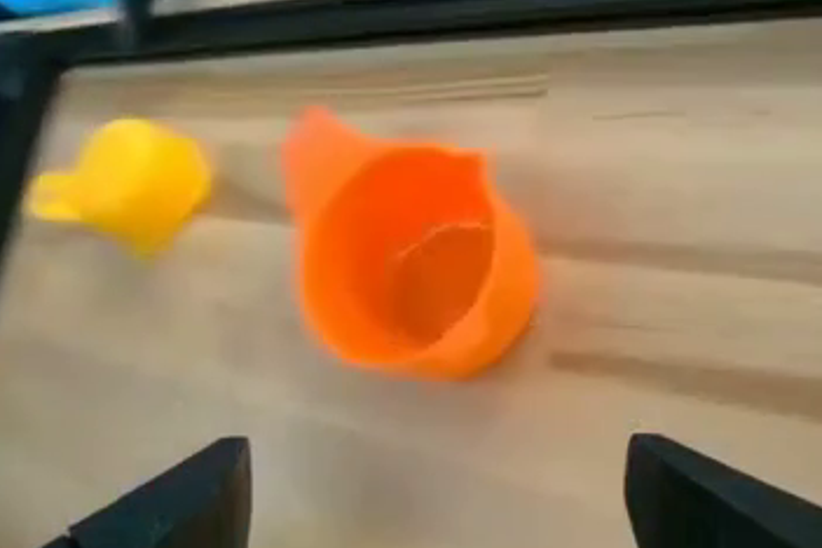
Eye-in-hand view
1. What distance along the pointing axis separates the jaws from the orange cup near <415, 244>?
About 22.7 centimetres, forward only.
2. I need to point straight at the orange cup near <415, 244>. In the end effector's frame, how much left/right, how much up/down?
It's 0.6 centimetres right and 2.3 centimetres down in the gripper's frame.
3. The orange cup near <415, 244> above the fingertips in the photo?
Yes.
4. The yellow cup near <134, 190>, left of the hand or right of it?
Left, I think.
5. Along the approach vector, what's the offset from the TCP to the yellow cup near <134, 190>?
Roughly 30.6 centimetres ahead of the tips.
